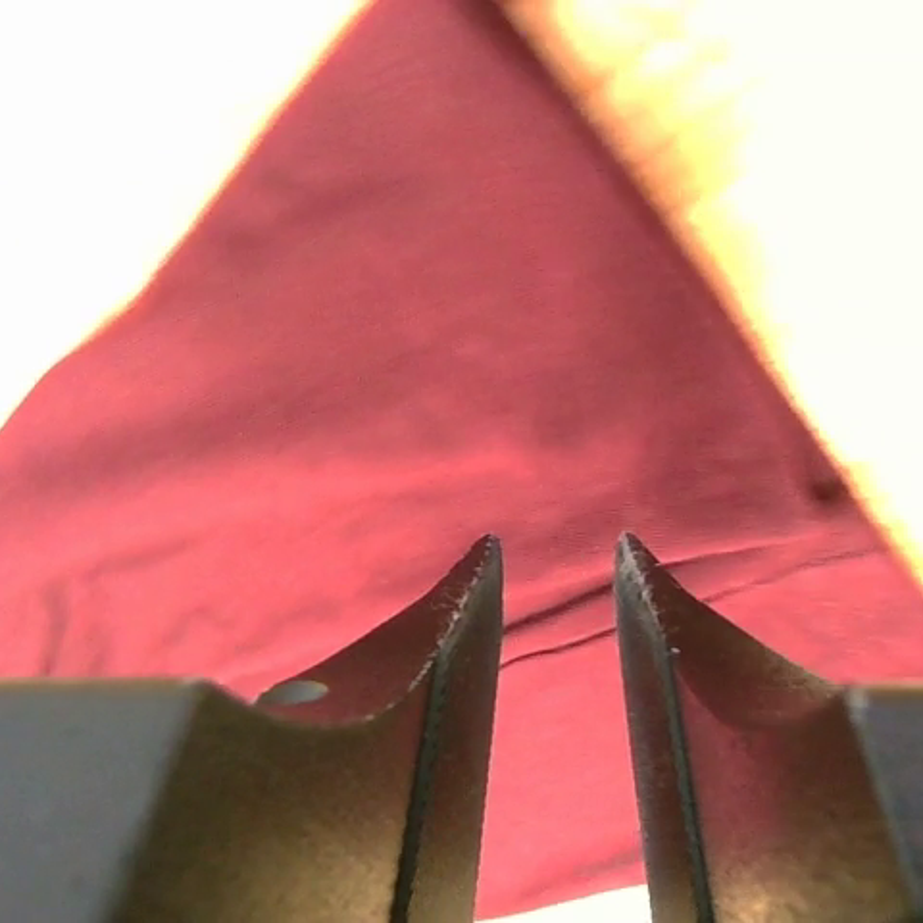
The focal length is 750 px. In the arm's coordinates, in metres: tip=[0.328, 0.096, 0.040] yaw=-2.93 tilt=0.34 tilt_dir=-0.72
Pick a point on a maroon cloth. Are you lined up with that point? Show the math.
Maroon cloth: pixel (429, 331)
Going straight down, the gripper lands at: (579, 497)
Gap right in the picture ~ -0.029 m
Gap up in the picture ~ 0.039 m
Picture right, in the arm's axes = (cos(yaw), sin(yaw)) = (cos(-2.93), sin(-2.93)) = (-0.978, -0.210)
Picture up, in the arm's axes = (-sin(yaw), cos(yaw)) = (0.210, -0.978)
Move = gap right * picture right + gap up * picture up = -0.029 * (-0.978, -0.210) + 0.039 * (0.210, -0.978) = (0.037, -0.032) m
Target = tip + move = (0.328, 0.096) + (0.037, -0.032) = (0.365, 0.064) m
Distance to move = sqrt(0.037**2 + (-0.032)**2) = 0.049 m
Lined up (within 0.02 m)? 0.049 >= 0.02, so no
